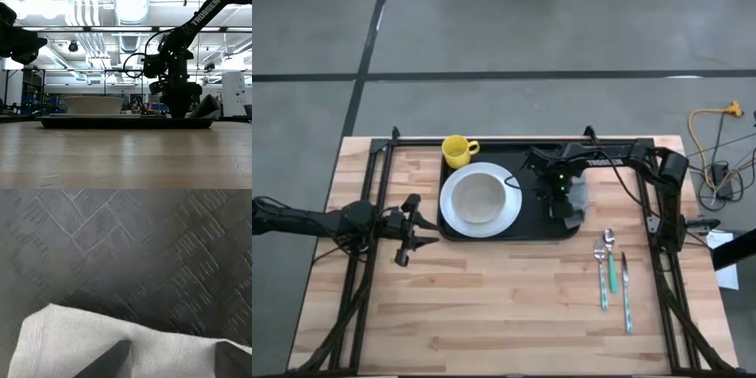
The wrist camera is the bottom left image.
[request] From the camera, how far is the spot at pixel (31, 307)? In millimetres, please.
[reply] Roughly 110 mm from the viewpoint.
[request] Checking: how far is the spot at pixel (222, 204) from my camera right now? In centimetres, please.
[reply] It's roughly 9.2 cm from the lens.
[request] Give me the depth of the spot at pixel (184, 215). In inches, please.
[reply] I'd say 3.7 in.
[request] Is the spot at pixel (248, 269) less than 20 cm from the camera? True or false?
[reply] True.
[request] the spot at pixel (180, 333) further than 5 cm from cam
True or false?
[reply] True.
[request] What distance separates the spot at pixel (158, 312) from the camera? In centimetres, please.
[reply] It's about 10.3 cm away.
